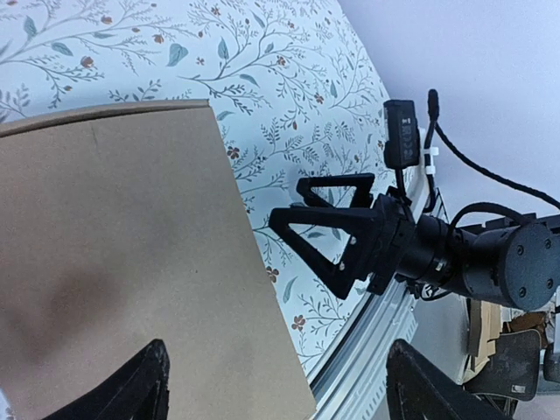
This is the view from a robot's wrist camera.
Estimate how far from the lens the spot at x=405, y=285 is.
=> 18.3 inches.
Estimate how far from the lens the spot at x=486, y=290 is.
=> 6.6 inches.
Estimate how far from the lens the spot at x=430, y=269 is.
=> 8.4 inches.
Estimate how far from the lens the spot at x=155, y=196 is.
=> 6.2 inches.
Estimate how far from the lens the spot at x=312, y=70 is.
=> 15.7 inches.
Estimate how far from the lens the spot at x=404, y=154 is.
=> 8.0 inches.
